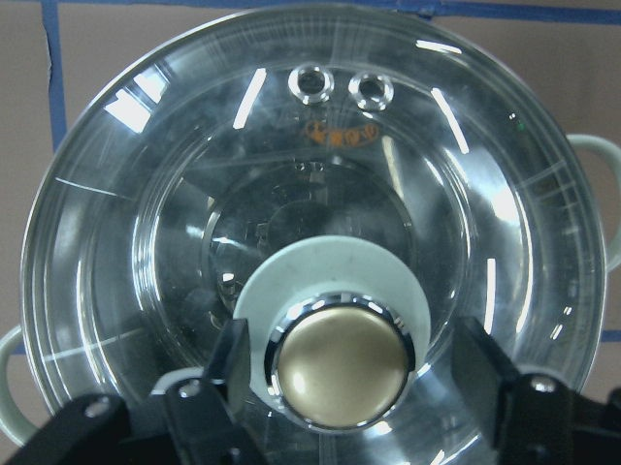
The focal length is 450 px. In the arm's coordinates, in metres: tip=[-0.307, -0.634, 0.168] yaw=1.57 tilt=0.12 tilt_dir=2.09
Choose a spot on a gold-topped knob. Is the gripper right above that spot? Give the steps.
Gold-topped knob: pixel (340, 362)
Going straight down, the gripper lands at: (351, 340)
Offset right in the picture: about -0.007 m
Offset up in the picture: about 0.005 m (measured parallel to the ground, though from here the point appears below the landing spot)
Picture right, in the arm's axes = (cos(yaw), sin(yaw)) = (cos(1.57), sin(1.57)) = (0.001, 1.000)
Picture up, in the arm's axes = (-sin(yaw), cos(yaw)) = (-1.000, 0.001)
Move = offset right * picture right + offset up * picture up = -0.007 * (0.001, 1.000) + 0.005 * (-1.000, 0.001) = (-0.005, -0.007) m
Goal = tip + move = (-0.307, -0.634) + (-0.005, -0.007) = (-0.312, -0.641) m
Length of the move = sqrt((-0.005)^2 + (-0.007)^2) = 0.009 m
Lined up (within 0.02 m)? 0.009 < 0.02, so yes
